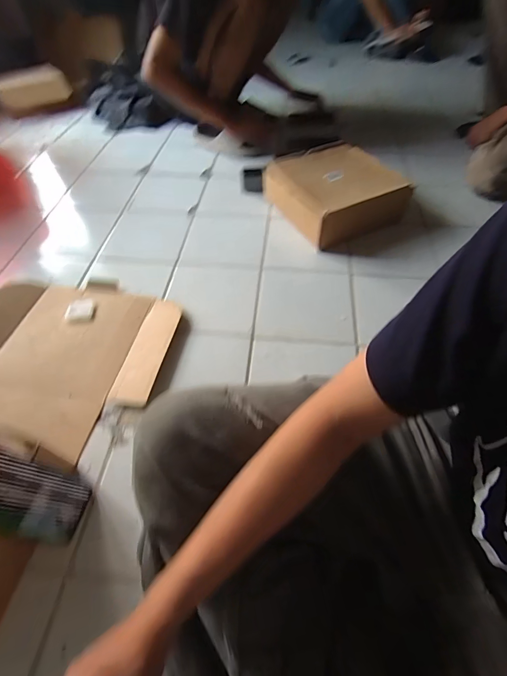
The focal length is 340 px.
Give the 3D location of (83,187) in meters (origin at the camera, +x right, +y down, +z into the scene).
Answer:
(-0.511, -0.451, 1.031)

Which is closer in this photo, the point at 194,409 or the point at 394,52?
the point at 194,409

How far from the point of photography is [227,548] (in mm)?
277

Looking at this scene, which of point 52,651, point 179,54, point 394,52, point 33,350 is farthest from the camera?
point 394,52

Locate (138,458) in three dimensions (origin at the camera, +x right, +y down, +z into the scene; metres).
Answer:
(-0.111, 0.118, 0.332)

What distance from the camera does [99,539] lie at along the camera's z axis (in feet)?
1.554

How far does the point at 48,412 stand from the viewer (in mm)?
571

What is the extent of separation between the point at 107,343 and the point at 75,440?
19.0 centimetres

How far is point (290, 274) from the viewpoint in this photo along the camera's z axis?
0.773 metres

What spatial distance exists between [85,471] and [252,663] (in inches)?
13.77

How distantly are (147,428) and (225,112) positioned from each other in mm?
1125

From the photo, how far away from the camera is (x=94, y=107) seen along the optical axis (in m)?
1.330

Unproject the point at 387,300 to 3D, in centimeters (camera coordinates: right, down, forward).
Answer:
(28.6, -7.9, 72.2)

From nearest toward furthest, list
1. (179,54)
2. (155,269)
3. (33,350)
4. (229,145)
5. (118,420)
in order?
(118,420), (33,350), (155,269), (179,54), (229,145)

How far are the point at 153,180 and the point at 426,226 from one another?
78.1cm

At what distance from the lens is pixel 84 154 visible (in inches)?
48.77

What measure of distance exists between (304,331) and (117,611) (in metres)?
0.513

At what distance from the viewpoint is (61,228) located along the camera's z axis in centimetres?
118.9

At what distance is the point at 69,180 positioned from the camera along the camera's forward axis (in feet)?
3.978

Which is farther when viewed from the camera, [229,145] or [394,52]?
[394,52]

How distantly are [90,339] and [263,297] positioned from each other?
35.6cm

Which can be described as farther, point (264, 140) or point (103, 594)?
point (264, 140)

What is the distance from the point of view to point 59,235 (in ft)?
3.886
